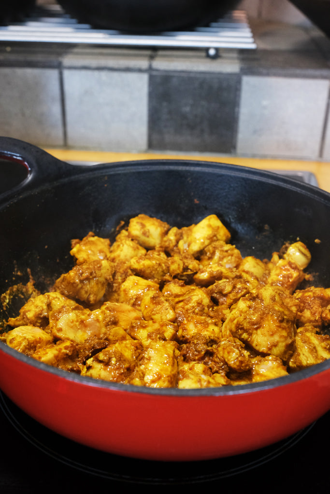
### camera to the dark tile square at (193, 112) distance pls
Answer in inches.
approx. 29.6 inches

### Need the camera-distance difference: the surface at (109, 84) minus the marinated chicken chunk at (264, 322). Answer in inches.
approx. 10.6 inches

### What's the distance to the surface at (241, 236) from the camera position, in inches?
approx. 23.8 inches

### Does the surface at (301, 112) fall at a range of less than 23 inches from the camera? Yes or no?
no

### Not the pixel distance, the real one: how far is the marinated chicken chunk at (264, 322) from the dark tile square at (193, 112), in inches?
approx. 13.5 inches

